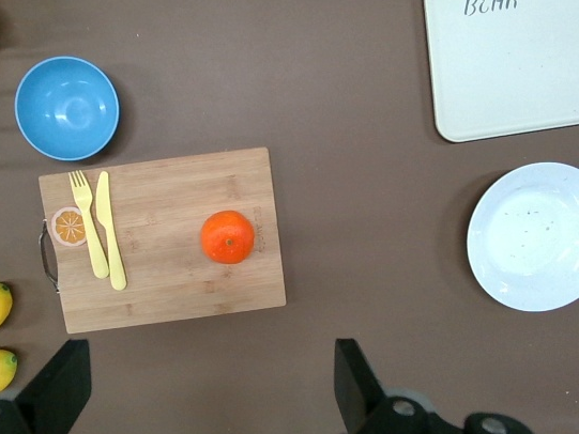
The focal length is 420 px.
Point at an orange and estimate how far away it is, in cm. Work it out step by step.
Pixel: (228, 235)
Endpoints: (200, 237), (254, 237)
Size in pixels = 254 − 200 = 54 px
Physical size ≈ 7.2 cm
Depth = focal length × physical size / size in pixels = 420 × 7.2 / 54 = 56.0 cm
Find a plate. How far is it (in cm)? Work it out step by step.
Pixel: (522, 234)
Endpoints: (522, 167), (522, 310)
Size in pixels = 310 − 167 = 143 px
Physical size ≈ 21.9 cm
Depth = focal length × physical size / size in pixels = 420 × 21.9 / 143 = 64.3 cm
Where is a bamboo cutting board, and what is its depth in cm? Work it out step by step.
Pixel: (164, 200)
Endpoints: (56, 254), (276, 225)
Size in pixels = √((276 − 56)² + (254 − 225)²) = 222 px
Physical size ≈ 32.3 cm
Depth = focal length × physical size / size in pixels = 420 × 32.3 / 222 = 61.1 cm
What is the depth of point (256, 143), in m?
0.60
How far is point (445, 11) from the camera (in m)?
0.59
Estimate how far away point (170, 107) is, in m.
0.60
